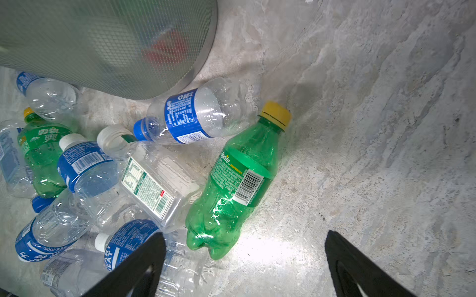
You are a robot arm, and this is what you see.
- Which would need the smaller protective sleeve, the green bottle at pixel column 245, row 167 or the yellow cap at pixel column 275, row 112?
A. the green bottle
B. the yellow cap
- B
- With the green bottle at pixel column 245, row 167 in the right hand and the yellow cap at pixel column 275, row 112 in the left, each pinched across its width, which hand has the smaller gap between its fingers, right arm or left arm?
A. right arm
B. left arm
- B
